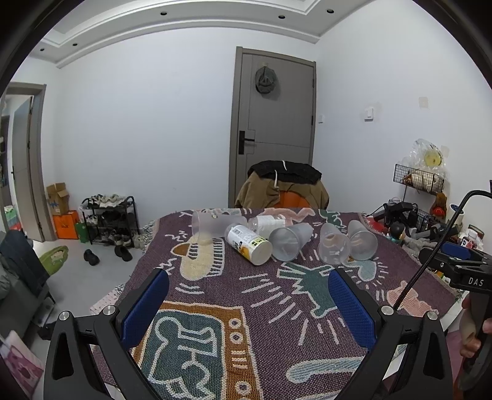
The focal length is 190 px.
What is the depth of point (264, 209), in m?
0.685
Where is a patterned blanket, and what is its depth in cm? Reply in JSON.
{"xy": [234, 330], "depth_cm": 26.1}
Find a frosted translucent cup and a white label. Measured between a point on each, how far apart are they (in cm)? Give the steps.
Frosted translucent cup: pixel (287, 241), depth ≈ 44.3 cm
White label: pixel (243, 239), depth ≈ 44.4 cm
Gap in the image plane ≈ 10.6 cm
Depth gap = 44.4 − 44.3 = 0.1 cm
Straight-line distance = √(gap in the image plane² + depth gap²) = √(10.6² + 0.1²) = 10.6 cm
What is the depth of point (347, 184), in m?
1.375
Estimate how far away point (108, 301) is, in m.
0.575
